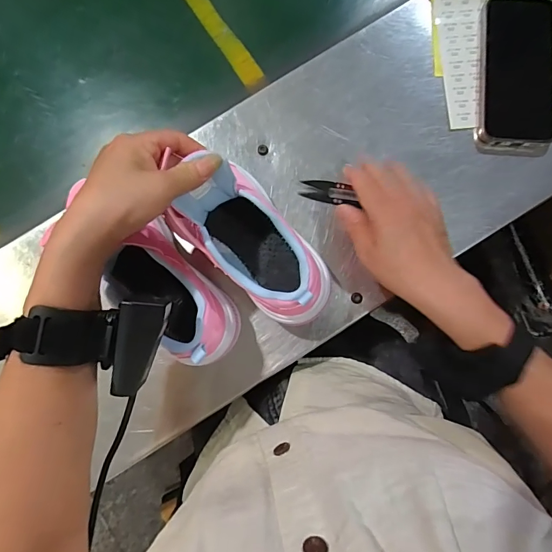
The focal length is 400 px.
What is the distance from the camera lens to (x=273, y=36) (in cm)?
135.1

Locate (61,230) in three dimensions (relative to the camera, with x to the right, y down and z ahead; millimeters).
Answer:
(-137, -30, 257)

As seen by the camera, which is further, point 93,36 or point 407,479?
point 93,36

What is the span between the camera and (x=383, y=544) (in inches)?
8.07

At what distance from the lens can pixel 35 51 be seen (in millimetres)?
463

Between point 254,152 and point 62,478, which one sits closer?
point 62,478

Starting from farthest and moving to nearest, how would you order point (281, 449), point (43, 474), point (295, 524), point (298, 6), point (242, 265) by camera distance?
point (298, 6) > point (242, 265) > point (281, 449) > point (43, 474) > point (295, 524)

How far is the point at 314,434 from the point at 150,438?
0.19m

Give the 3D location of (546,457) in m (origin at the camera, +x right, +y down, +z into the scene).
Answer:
(0.211, 0.141, 0.313)

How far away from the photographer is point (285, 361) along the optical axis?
413 millimetres

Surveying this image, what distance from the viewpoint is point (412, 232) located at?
32.8 centimetres

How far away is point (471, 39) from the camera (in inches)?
16.62

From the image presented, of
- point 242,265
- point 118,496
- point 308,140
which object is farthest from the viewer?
point 118,496

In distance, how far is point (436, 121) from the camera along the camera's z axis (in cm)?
41.9

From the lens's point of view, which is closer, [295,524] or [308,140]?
[295,524]

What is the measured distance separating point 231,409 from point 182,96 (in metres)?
0.37

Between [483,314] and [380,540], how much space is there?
7.29 inches

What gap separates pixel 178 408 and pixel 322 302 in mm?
187

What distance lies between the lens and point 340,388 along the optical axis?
411mm

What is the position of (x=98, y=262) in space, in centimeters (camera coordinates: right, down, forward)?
(-11.8, -0.9, 26.8)

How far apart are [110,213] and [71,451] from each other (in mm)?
152

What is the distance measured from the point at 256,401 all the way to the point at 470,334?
233mm

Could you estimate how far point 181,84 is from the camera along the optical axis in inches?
18.19
